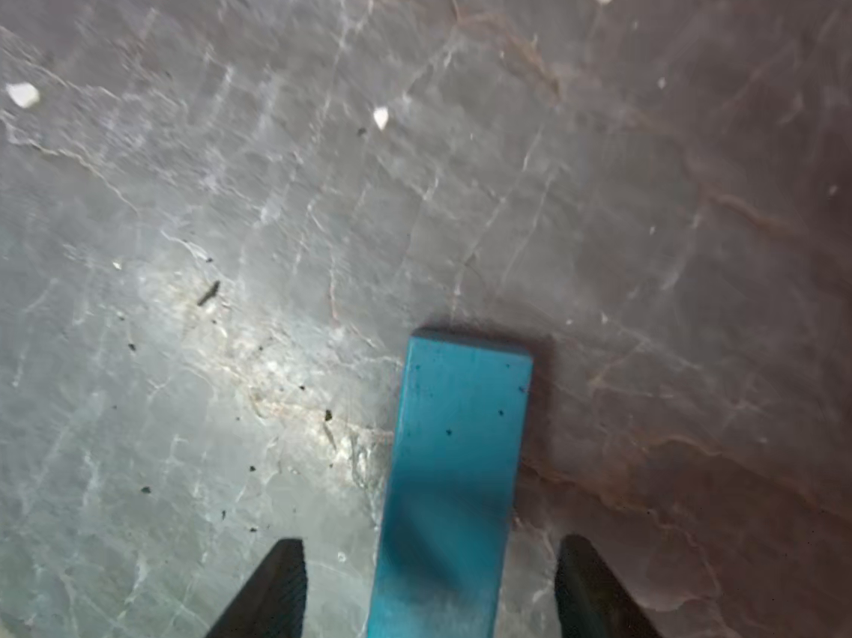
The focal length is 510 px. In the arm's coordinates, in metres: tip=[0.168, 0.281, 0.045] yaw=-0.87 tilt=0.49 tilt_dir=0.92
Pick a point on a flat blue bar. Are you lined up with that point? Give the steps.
Flat blue bar: at (446, 532)
Spot straight below the gripper: (439, 519)
Offset right in the picture ≈ 0.002 m
Offset up in the picture ≈ -0.003 m
Picture right, in the arm's axes = (cos(yaw), sin(yaw)) = (cos(-0.87), sin(-0.87)) = (0.645, -0.764)
Picture up, in the arm's axes = (-sin(yaw), cos(yaw)) = (0.764, 0.645)
Move = offset right * picture right + offset up * picture up = 0.002 * (0.645, -0.764) + (-0.003) * (0.764, 0.645) = (-0.001, -0.003) m
Target = tip + move = (0.168, 0.281) + (-0.001, -0.003) = (0.167, 0.278) m
Distance to move = sqrt((-0.001)^2 + (-0.003)^2) = 0.003 m
Lined up (within 0.02 m)? 0.003 < 0.02, so yes
